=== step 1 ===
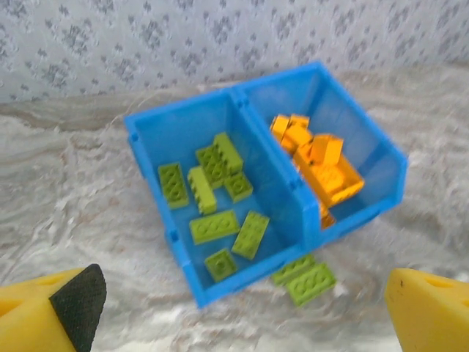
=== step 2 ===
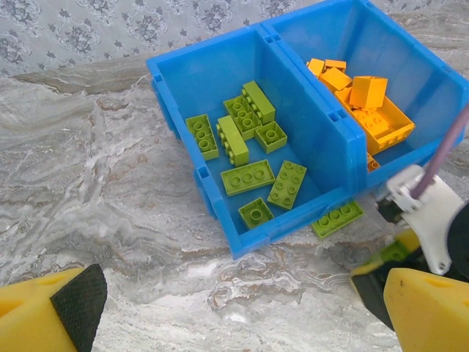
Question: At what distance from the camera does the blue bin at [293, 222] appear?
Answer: 30.3 centimetres

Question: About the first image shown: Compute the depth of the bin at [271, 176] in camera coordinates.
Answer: 36.2 centimetres

